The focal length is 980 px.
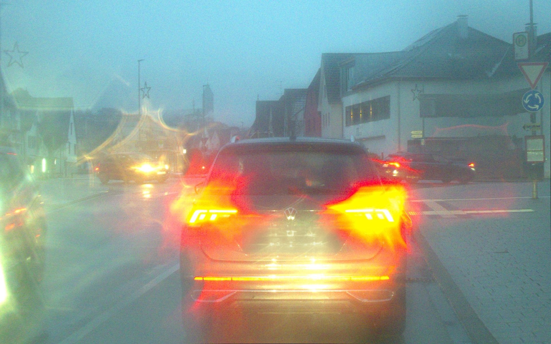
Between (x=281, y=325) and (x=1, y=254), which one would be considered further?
(x=1, y=254)

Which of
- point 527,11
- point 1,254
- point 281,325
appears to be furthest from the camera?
point 527,11

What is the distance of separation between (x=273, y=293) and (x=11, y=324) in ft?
9.53

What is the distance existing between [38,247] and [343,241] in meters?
4.94

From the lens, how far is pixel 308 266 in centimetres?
718

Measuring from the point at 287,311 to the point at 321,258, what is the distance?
1.51 ft

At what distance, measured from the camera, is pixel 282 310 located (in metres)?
7.14

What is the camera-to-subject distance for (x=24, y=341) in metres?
7.97

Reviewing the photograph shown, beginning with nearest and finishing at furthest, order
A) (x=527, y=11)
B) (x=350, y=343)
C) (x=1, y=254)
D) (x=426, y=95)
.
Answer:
1. (x=350, y=343)
2. (x=1, y=254)
3. (x=527, y=11)
4. (x=426, y=95)

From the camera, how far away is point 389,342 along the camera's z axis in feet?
24.8

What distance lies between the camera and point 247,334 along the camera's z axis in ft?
23.7

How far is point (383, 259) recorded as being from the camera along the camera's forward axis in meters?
7.17

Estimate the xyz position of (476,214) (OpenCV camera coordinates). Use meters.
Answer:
(4.44, 0.99, 21.53)

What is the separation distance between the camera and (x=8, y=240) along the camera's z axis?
915 cm

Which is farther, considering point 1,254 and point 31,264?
point 31,264

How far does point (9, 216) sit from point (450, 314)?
4359mm

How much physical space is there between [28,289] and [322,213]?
4861 mm

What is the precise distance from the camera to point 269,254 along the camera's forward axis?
7.24m

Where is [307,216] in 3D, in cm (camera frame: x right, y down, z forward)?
(25, 35, 722)

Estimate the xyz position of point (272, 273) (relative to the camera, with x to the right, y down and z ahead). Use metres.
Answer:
(-0.01, 0.76, 7.18)

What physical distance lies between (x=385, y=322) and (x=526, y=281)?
4.55 metres

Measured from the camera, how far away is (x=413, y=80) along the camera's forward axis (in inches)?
2851

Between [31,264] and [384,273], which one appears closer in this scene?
[384,273]
